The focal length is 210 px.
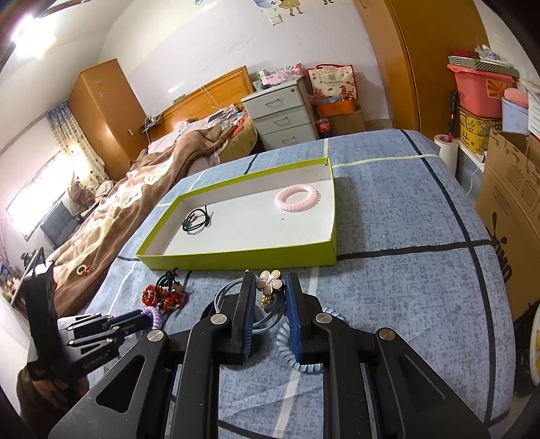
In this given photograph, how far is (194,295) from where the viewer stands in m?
0.211

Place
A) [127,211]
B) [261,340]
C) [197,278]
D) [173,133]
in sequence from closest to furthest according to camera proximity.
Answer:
1. [261,340]
2. [197,278]
3. [127,211]
4. [173,133]

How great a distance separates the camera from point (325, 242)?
0.159 meters

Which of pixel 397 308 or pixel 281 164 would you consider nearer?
pixel 397 308

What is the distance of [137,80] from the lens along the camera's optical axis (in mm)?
1632

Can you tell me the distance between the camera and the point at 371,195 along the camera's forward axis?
0.222 m

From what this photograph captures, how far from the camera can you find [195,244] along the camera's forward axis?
0.919 ft

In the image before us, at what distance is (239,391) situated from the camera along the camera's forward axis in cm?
12.2

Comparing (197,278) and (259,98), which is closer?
(197,278)

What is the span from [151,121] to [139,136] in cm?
23.7

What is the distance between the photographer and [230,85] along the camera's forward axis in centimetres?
146.1

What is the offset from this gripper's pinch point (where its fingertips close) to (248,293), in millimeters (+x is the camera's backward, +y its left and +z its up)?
(32, 11, 4)

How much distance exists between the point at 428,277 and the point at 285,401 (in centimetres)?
14.4

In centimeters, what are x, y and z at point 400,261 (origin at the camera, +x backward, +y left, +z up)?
(-15.0, -11.3, -2.9)

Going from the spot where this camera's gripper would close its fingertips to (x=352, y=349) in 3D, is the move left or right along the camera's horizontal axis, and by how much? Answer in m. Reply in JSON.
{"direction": "right", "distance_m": 0.027}

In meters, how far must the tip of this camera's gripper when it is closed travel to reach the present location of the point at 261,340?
0.060

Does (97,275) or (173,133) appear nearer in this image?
(97,275)

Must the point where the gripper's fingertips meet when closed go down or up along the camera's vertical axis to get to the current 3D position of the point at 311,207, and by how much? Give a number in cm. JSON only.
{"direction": "up", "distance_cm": 5.9}

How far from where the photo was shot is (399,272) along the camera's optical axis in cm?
14.4

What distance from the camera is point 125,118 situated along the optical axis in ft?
5.686

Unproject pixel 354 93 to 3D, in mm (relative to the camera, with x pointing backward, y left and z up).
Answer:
(-1201, -630, 983)

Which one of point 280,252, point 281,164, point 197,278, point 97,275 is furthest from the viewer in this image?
point 97,275

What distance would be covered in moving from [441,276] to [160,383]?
19.1 centimetres

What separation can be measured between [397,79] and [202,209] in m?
1.204

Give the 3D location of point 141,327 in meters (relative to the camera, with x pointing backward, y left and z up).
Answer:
(-0.182, 0.143, -0.113)

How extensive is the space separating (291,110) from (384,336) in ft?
4.523

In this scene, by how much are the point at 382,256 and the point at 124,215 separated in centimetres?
90.6
